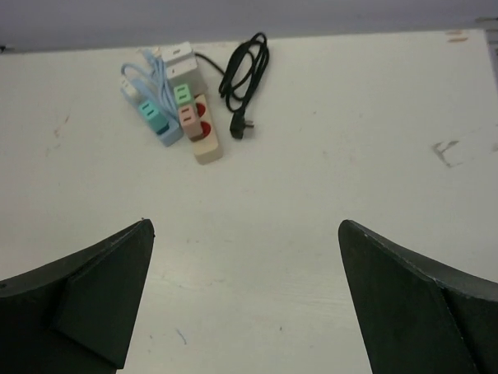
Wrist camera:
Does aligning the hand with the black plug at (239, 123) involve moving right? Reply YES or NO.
NO
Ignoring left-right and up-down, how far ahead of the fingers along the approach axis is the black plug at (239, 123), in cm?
~34.3 cm
